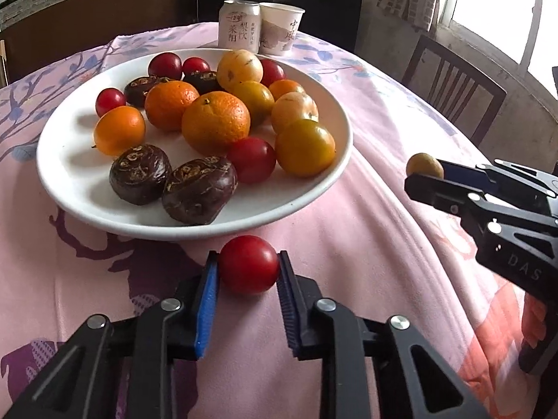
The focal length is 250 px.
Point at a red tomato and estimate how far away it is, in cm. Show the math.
Location: (253, 157)
Edges: (242, 138), (264, 180)
Size in the image = √((264 − 242)² + (180 − 138)²) = 47 px
Real size ≈ 2.9 cm
Depth = focal length × real size ÷ size in the image = 250 × 2.9 ÷ 47 = 15.4 cm
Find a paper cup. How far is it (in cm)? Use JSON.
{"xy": [280, 20], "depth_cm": 29.9}
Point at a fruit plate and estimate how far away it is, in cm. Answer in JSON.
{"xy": [73, 172], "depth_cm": 14.6}
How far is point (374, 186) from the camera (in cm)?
18.2
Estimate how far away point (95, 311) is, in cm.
10.6
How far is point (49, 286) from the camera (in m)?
0.108
